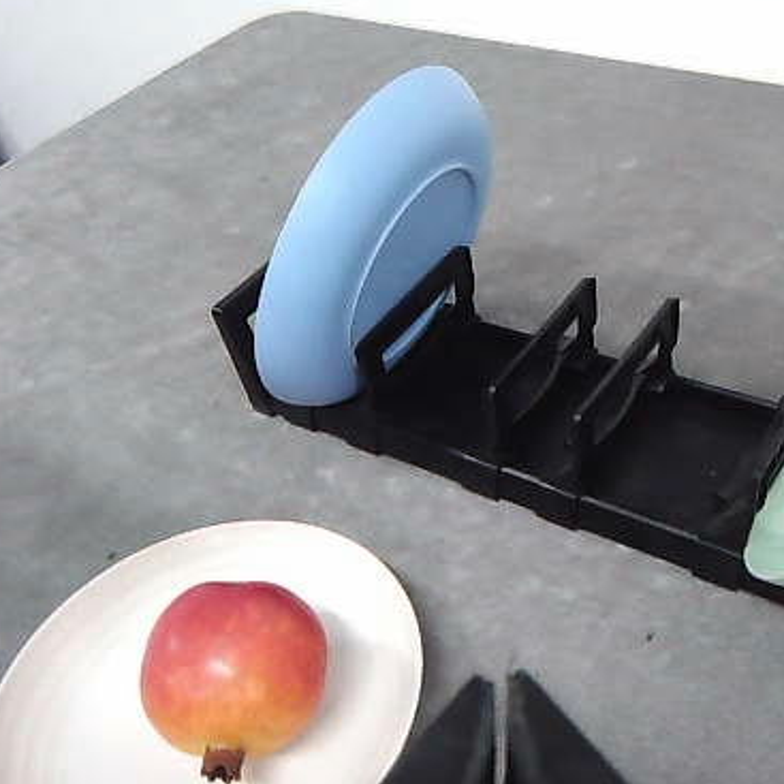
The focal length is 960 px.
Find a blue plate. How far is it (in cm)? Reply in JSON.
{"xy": [396, 191], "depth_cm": 46.1}
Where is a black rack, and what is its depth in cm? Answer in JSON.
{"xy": [652, 458], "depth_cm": 52.6}
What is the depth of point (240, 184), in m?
0.807
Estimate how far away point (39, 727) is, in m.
0.451
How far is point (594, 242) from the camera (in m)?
0.682
